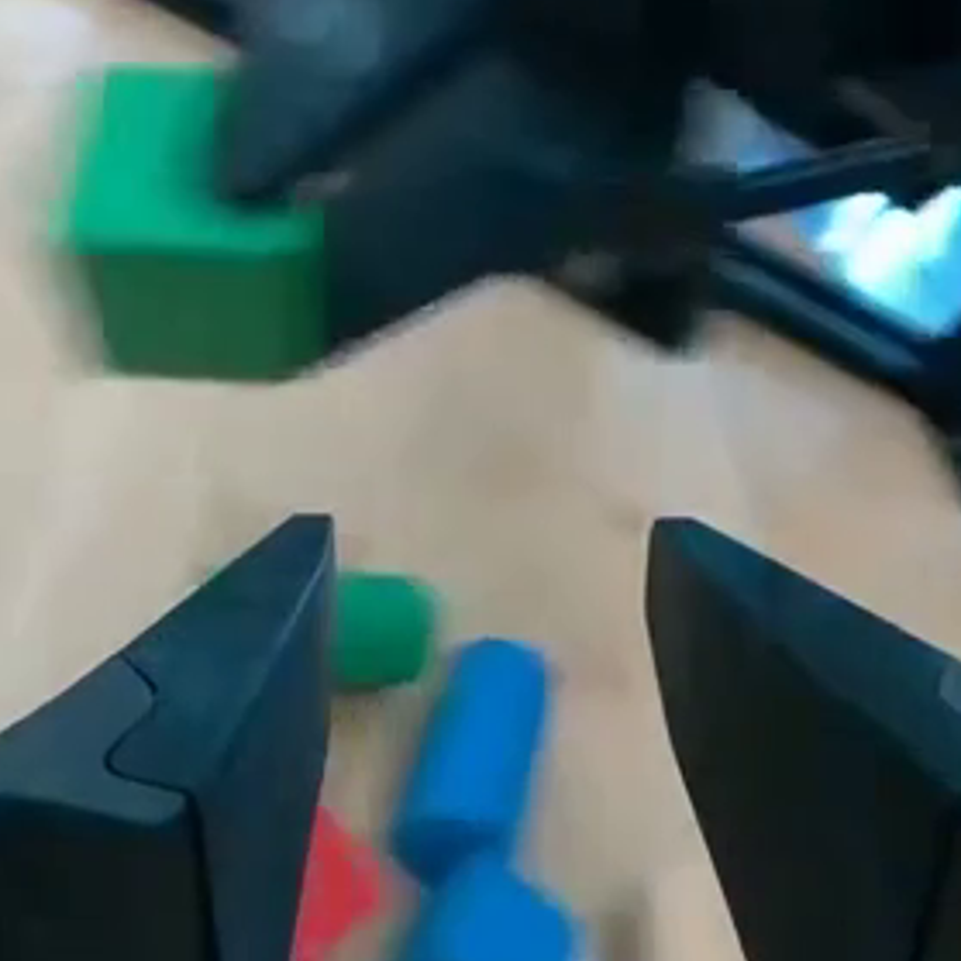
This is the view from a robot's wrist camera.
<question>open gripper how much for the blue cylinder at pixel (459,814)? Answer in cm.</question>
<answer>2.8 cm</answer>
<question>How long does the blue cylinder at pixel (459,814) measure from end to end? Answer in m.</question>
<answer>0.066 m</answer>
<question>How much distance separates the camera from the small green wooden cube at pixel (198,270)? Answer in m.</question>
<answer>0.134 m</answer>
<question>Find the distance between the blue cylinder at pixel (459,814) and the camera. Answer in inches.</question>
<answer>10.1 in</answer>
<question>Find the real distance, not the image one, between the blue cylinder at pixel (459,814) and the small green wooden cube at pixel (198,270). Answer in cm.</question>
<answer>17.0 cm</answer>
